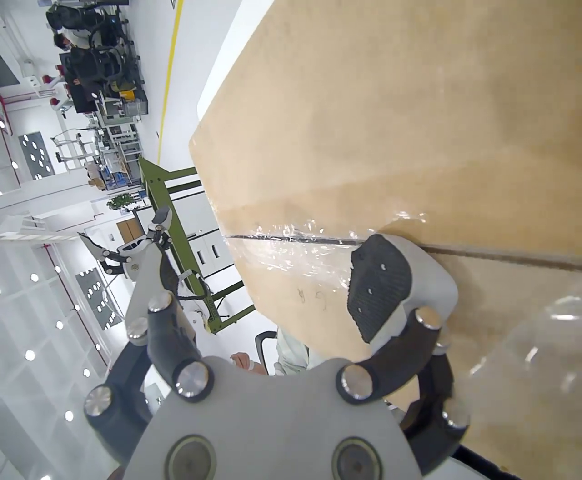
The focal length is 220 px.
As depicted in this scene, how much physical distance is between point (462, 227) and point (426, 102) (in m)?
0.043

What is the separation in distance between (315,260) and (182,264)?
797mm

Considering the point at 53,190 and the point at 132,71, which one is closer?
the point at 132,71

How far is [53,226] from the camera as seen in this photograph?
4738mm

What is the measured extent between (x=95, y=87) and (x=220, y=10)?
10.649ft

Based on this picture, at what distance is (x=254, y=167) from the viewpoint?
0.540ft

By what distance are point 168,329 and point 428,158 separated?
10.6cm

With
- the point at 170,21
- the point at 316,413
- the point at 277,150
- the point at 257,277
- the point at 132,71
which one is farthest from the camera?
the point at 132,71

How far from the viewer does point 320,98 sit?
0.321 feet

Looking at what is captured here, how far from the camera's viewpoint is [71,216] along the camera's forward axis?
15.959ft

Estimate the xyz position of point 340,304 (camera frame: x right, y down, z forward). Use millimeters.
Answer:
(39, 51, 150)

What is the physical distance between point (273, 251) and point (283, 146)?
9.6cm

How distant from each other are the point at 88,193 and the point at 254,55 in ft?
20.851

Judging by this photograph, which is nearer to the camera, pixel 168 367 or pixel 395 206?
pixel 168 367

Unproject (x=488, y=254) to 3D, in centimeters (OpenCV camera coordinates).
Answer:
(6.8, 0.8, 6.8)

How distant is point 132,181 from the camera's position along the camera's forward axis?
15.726 feet

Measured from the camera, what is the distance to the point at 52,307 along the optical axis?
461.0cm

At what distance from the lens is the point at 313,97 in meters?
0.100

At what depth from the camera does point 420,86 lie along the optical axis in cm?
6.6

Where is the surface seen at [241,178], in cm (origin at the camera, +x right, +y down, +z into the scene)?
(-3.8, -4.6, 18.7)

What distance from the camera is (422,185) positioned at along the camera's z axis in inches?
3.06

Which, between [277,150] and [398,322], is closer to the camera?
[398,322]

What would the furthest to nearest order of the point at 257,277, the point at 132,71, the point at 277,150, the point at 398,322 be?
the point at 132,71 → the point at 257,277 → the point at 277,150 → the point at 398,322
